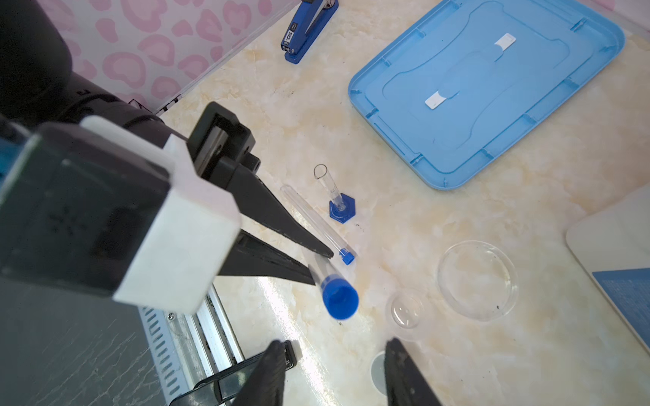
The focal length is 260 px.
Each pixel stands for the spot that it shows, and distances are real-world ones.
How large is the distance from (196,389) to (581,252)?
1.545ft

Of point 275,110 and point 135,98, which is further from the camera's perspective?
point 135,98

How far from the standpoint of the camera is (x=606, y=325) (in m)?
0.273

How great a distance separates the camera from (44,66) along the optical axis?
0.108 m

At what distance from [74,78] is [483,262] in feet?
1.335

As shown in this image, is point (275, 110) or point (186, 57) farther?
point (186, 57)

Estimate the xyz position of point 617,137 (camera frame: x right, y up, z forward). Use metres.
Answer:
(0.380, 0.080, 0.323)

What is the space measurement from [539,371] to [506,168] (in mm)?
232

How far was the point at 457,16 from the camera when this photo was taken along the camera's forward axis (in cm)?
42.8

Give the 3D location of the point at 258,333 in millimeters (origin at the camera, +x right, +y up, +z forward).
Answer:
(-95, -177, 368)

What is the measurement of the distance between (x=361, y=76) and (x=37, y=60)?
0.406m

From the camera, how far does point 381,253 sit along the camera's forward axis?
35.7cm

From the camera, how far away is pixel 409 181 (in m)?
0.376

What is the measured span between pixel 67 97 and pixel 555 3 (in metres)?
0.595

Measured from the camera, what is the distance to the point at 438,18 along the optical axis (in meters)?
0.437

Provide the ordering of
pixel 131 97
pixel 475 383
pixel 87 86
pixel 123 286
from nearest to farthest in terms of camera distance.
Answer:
pixel 123 286, pixel 87 86, pixel 475 383, pixel 131 97

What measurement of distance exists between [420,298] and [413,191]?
140 millimetres

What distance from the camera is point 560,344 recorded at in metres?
0.279

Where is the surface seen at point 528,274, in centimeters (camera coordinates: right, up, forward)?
(25.0, -8.3, 30.5)

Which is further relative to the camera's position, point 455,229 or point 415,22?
point 415,22

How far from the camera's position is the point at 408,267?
343mm

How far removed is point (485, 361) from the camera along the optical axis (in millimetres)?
292

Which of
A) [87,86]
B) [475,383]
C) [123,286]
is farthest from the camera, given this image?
[475,383]
